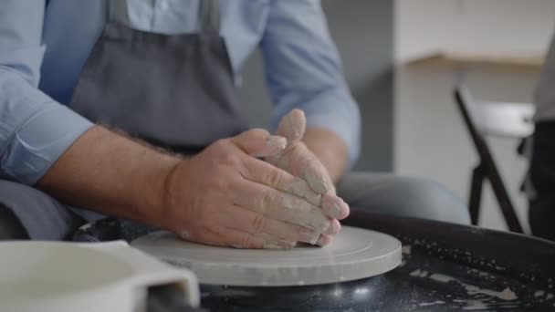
Operator: How long is the clay disc on wheel in reality (cm)? Answer in JSON.
Robot: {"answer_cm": 32.0}
Operator: Need depth of the clay disc on wheel from the camera. [cm] Answer in JSON.
Robot: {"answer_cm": 102.5}
